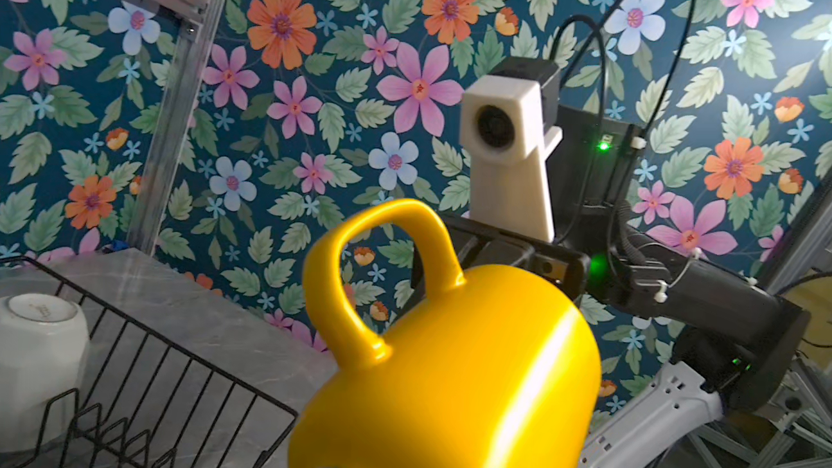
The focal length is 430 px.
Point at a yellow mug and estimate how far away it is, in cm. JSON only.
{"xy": [438, 440], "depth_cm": 10.8}
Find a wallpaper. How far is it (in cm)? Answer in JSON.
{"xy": [14, 62], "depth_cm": 50.2}
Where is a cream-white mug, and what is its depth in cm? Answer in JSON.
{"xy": [27, 346], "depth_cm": 34.7}
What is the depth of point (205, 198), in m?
0.795
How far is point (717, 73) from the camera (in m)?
0.652
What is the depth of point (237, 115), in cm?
74.7
